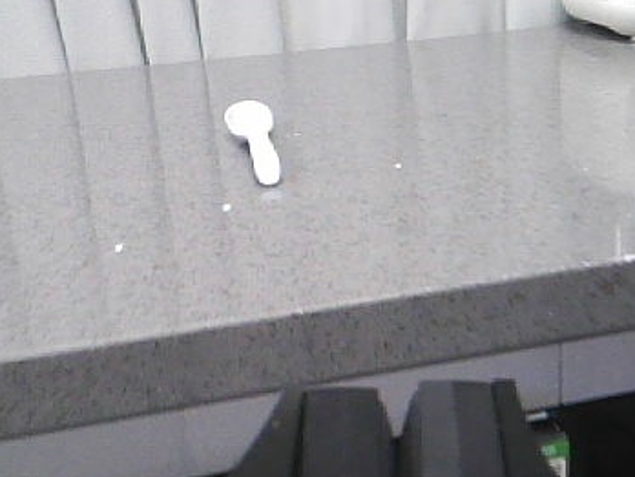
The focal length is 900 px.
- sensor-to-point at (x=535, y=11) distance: 106.1cm
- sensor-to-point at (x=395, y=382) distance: 46.5cm
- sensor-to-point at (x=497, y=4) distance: 106.5cm
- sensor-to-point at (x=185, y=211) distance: 57.8cm
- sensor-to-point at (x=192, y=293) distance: 46.8cm
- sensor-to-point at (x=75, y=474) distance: 46.0cm
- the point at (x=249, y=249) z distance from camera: 51.5cm
